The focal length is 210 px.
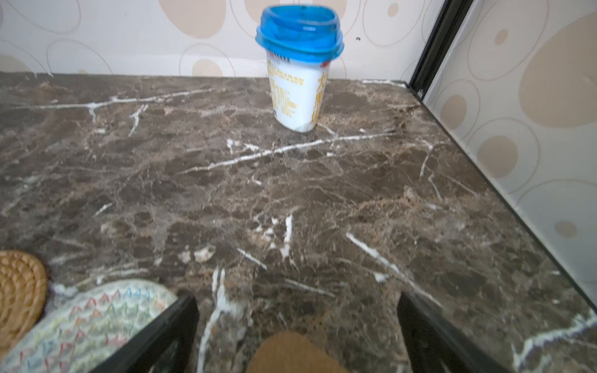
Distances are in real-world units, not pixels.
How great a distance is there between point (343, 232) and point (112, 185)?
233mm

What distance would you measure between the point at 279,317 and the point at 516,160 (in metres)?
0.35

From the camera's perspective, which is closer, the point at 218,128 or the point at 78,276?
the point at 78,276

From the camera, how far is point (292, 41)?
20.2 centimetres

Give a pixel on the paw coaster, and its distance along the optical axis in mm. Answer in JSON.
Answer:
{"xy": [290, 352], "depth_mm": 131}

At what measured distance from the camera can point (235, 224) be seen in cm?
19.1

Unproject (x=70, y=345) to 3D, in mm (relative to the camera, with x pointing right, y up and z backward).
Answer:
(-138, -90, -127)

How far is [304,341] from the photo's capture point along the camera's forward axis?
13.5 centimetres

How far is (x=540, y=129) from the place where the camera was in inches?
10.01

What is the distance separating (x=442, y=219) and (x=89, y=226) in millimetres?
326

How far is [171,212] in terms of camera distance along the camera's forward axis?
0.638 ft

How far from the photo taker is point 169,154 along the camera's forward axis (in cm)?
24.2

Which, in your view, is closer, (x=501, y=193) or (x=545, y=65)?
(x=545, y=65)

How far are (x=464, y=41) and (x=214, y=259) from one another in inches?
19.24

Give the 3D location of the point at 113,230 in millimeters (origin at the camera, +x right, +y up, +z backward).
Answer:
(-158, -37, -180)

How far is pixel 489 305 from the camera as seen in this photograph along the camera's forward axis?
160 mm

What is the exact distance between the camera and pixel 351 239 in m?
0.19

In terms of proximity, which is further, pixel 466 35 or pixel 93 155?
pixel 466 35
